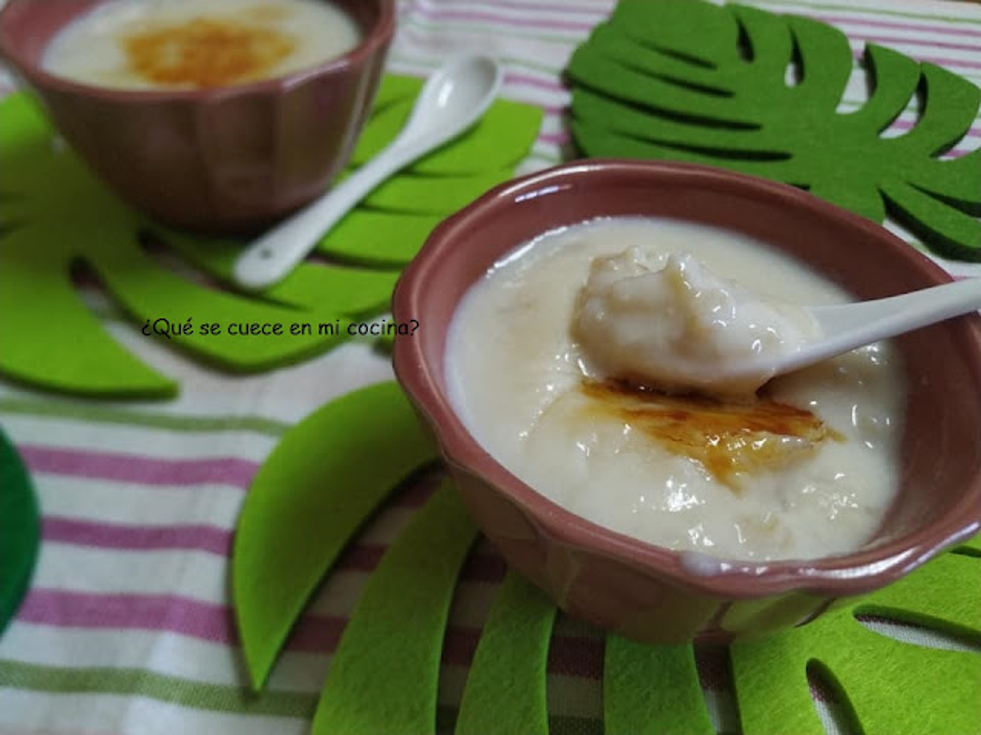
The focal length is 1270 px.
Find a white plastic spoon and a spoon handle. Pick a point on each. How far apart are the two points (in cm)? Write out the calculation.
White plastic spoon: pixel (416, 140), depth ≈ 39.1 cm
Spoon handle: pixel (314, 221), depth ≈ 35.7 cm
Difference in the image plane ≈ 3.9 cm
Depth difference = 39.1 − 35.7 = 3.4 cm
Straight-line distance = √(difference in the image plane² + depth difference²) = √(3.9² + 3.4²) = 5.2 cm
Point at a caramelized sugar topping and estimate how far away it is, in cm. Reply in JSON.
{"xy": [715, 427], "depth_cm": 25.0}
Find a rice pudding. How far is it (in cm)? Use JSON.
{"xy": [673, 438], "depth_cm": 24.8}
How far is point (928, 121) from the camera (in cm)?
37.5
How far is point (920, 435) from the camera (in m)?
0.26
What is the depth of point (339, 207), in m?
0.36
